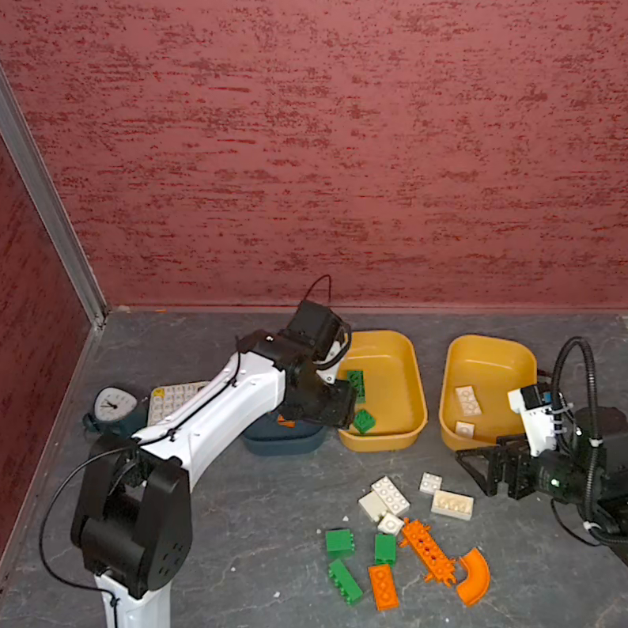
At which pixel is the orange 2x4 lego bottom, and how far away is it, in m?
(383, 591), 0.856 m
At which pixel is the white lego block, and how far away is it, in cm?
(375, 508), 94.0 cm
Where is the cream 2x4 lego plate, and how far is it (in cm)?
(459, 506), 94.6 cm
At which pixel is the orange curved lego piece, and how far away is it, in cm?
(473, 590), 85.7 cm
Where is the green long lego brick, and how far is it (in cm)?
(346, 582), 84.9 cm
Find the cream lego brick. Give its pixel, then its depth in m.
(470, 403), 1.073 m
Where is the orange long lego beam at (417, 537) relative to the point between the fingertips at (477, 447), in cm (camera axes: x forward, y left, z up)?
6.1, 8.1, -15.0
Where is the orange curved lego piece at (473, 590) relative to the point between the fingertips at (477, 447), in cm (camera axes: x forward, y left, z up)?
1.9, 0.2, -21.7
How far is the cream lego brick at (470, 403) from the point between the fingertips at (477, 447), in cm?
24.2
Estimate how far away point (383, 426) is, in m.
1.039
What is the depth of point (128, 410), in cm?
101.9
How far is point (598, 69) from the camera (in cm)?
88.9
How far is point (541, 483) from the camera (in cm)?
73.5
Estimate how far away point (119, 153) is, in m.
1.000
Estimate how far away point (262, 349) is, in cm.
65.9
